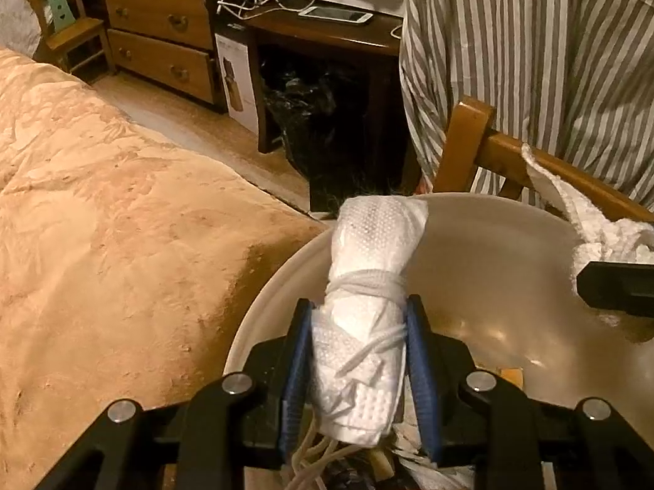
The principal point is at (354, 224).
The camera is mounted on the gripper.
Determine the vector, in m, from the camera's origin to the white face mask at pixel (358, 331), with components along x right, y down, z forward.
(-0.001, 0.030, 0.102)

